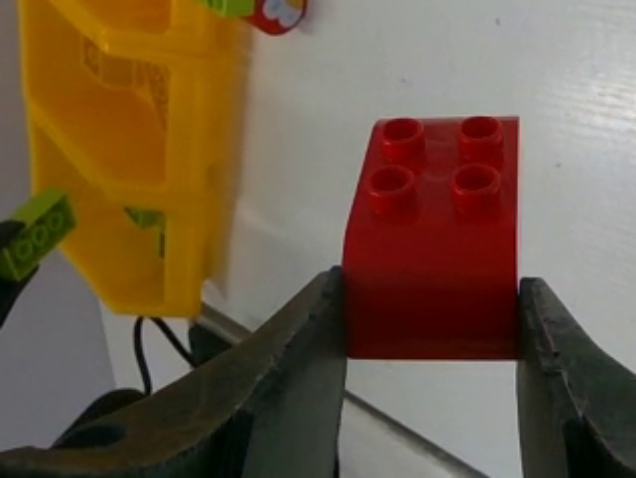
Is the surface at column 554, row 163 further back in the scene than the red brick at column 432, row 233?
Yes
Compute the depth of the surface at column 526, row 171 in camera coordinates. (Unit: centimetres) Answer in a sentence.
From the viewpoint of this photo, the surface at column 526, row 171 is 38.2 cm away.
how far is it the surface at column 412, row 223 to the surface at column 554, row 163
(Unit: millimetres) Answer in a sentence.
In the real scene, the surface at column 412, row 223 and the surface at column 554, row 163 are separated by 244 mm, point to point.
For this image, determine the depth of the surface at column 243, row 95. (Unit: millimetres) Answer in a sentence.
The camera is separated from the surface at column 243, row 95 by 564 mm.
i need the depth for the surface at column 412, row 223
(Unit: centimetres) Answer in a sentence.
Measured from the camera, the surface at column 412, row 223 is 14.5 cm away.
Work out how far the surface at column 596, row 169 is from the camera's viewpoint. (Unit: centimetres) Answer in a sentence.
The surface at column 596, row 169 appears at a camera distance of 34.8 cm.
